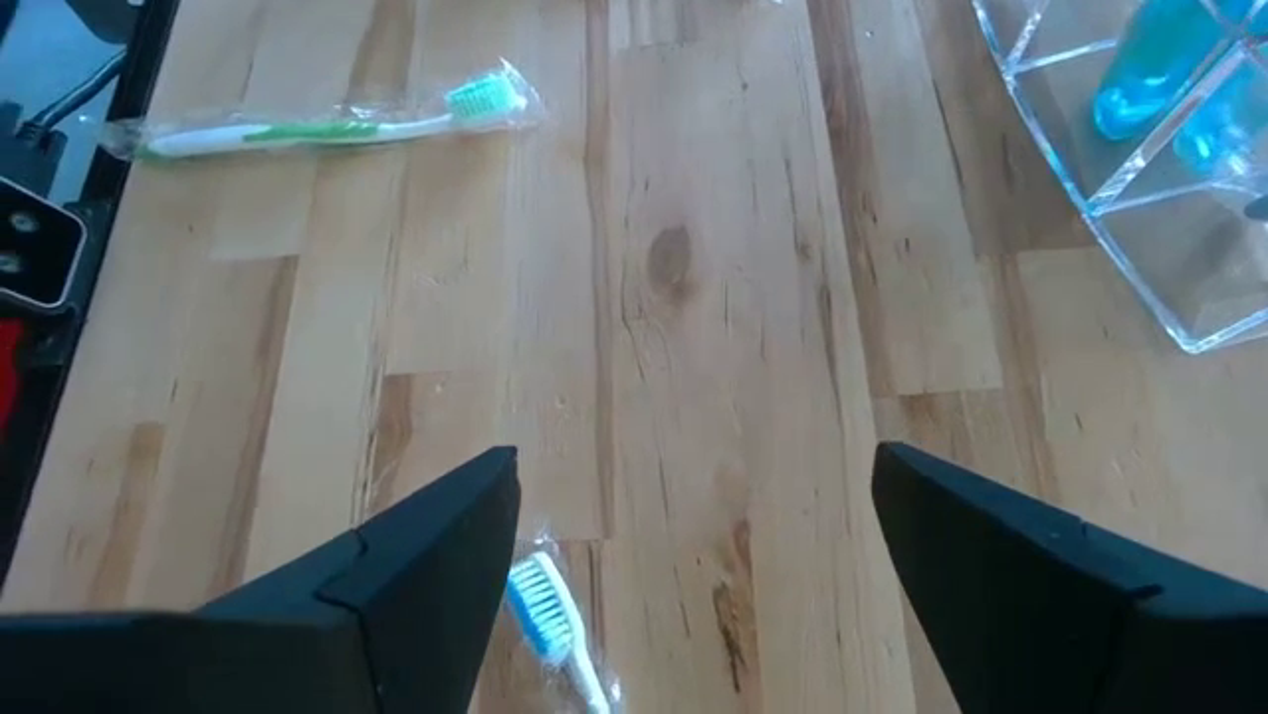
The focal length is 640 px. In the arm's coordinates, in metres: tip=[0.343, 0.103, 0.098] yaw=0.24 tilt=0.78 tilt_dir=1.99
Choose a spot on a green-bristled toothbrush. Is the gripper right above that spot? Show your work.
Green-bristled toothbrush: pixel (319, 133)
Spot straight below the gripper: (738, 542)
Error right in the image ~ -0.173 m
Error up in the image ~ 0.174 m
Image right, in the arm's axes = (cos(yaw), sin(yaw)) = (cos(0.24), sin(0.24)) = (0.971, 0.238)
Image up, in the arm's axes = (-sin(yaw), cos(yaw)) = (-0.238, 0.971)
Move = error right * image right + error up * image up = -0.173 * (0.971, 0.238) + 0.174 * (-0.238, 0.971) = (-0.209, 0.128) m
New position = tip + move = (0.343, 0.103) + (-0.209, 0.128) = (0.134, 0.231) m
Length of the move = sqrt((-0.209)**2 + 0.128**2) = 0.245 m
Lined up (within 0.02 m)? 0.245 >= 0.02, so no
